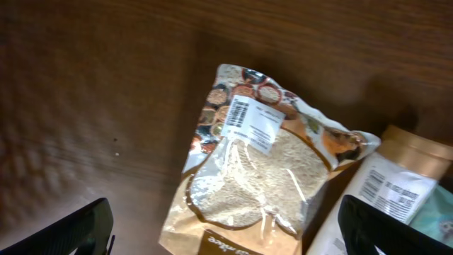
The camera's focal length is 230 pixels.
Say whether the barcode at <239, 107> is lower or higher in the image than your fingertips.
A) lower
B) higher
B)
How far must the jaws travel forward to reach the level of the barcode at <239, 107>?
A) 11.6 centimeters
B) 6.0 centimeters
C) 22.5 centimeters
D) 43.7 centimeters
A)
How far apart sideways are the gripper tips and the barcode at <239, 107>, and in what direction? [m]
Right: 0.011 meters.
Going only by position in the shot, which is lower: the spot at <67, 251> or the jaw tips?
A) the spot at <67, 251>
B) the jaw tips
A)
